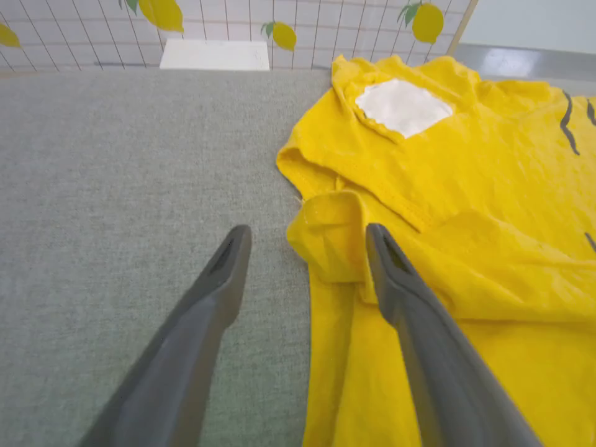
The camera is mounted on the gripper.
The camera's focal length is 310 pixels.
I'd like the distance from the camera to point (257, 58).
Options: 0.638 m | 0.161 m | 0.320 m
0.638 m
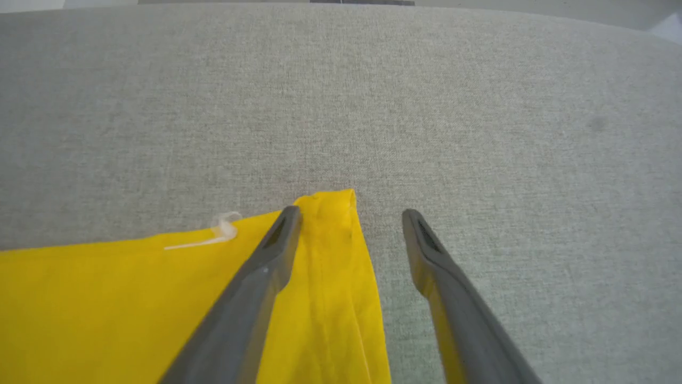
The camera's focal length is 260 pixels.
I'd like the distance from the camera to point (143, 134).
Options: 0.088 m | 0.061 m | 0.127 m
0.127 m
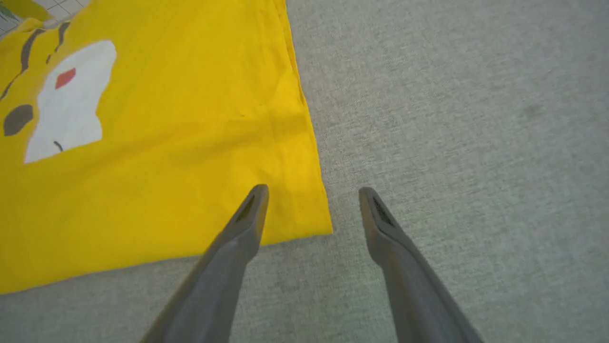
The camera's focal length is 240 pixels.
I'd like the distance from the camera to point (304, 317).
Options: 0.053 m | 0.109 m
0.109 m
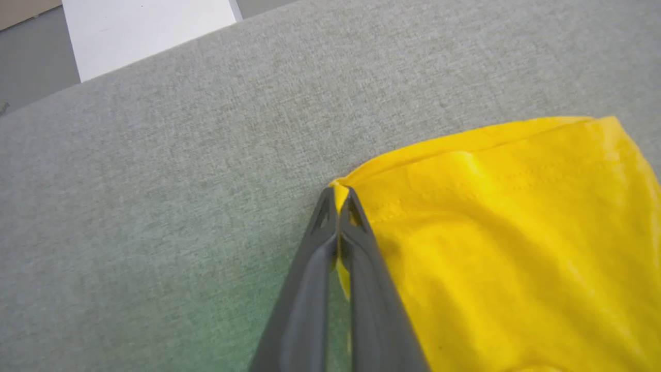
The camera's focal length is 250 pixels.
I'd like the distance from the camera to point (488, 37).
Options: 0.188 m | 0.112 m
0.112 m
